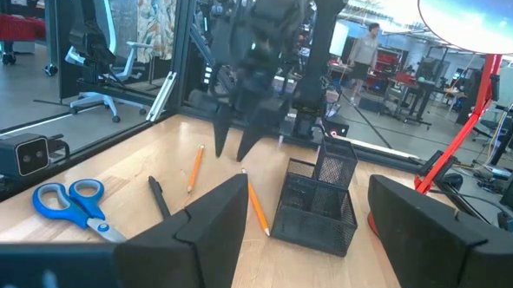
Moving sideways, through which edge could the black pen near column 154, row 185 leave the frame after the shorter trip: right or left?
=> left
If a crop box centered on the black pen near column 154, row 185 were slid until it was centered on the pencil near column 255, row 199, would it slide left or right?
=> right
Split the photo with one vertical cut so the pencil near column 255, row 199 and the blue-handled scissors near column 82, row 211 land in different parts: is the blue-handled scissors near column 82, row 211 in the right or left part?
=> left
